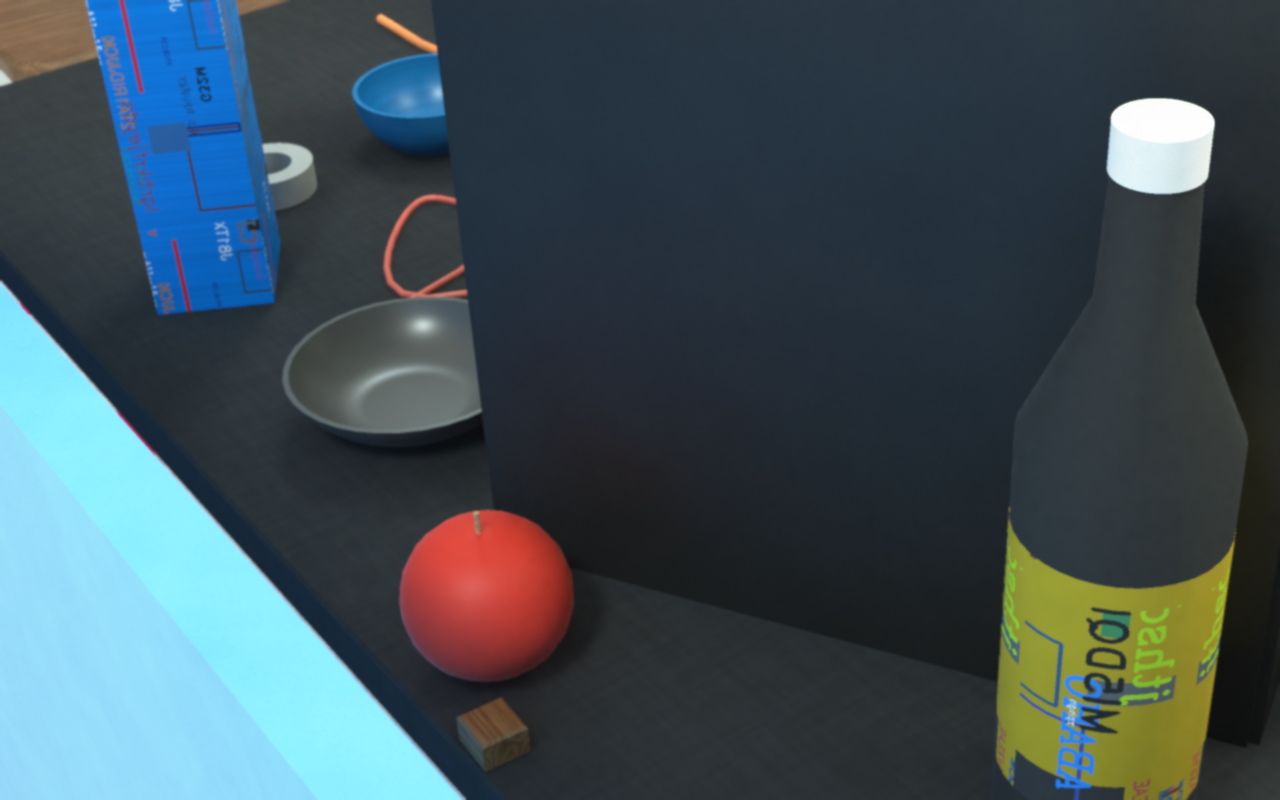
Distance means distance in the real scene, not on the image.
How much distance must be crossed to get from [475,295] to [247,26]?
0.715 metres

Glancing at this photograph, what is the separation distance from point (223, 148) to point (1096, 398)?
1.965ft

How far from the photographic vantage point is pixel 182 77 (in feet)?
3.390

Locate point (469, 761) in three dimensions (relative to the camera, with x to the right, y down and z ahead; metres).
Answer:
(-0.071, 0.150, 0.796)

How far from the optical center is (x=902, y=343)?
0.746m

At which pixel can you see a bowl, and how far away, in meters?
(389,373), 1.039 meters

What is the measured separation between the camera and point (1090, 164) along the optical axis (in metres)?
0.670

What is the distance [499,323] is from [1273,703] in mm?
363

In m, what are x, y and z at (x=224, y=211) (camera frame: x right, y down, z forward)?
(-0.233, -0.106, 1.080)

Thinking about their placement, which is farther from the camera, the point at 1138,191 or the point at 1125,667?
the point at 1125,667

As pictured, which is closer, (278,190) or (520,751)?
(520,751)

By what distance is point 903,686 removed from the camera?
0.818 m

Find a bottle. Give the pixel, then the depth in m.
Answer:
[1123, 502], 0.614 m

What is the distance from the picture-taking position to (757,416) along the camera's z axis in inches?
31.42

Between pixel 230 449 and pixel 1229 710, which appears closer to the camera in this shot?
pixel 1229 710

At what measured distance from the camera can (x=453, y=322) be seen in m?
1.049

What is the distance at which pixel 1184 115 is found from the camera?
581 millimetres

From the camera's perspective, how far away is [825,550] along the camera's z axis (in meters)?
0.821

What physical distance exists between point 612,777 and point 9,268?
595mm
